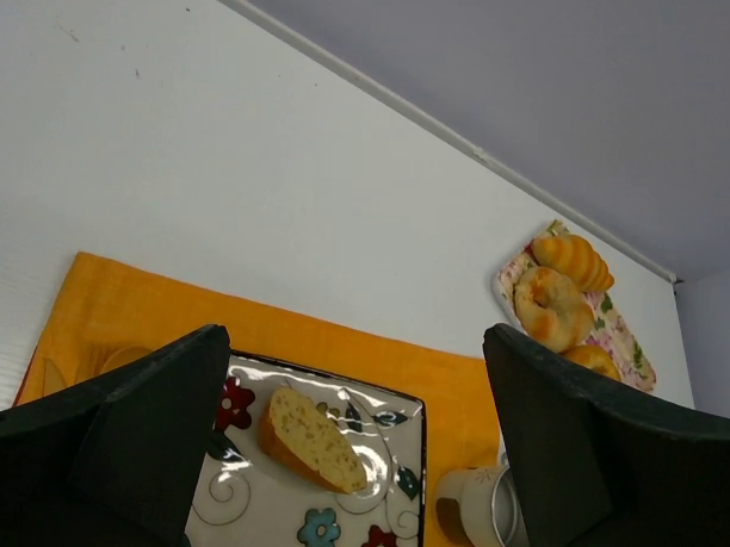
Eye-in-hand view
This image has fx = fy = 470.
Checking: how far is the surface at (285, 333) from the surface at (654, 272), in cm? Just the number. 75.2
The surface at (713, 112) from the surface at (104, 436), distance, in cm? Just the number. 71.3
Seen from the camera, which is farther off, the surface at (713, 112) or the surface at (106, 162)? surface at (713, 112)
How far would I have to move to get from the surface at (160, 256) to the surface at (106, 162) in a straight line, in cm? Just the number. 8.5
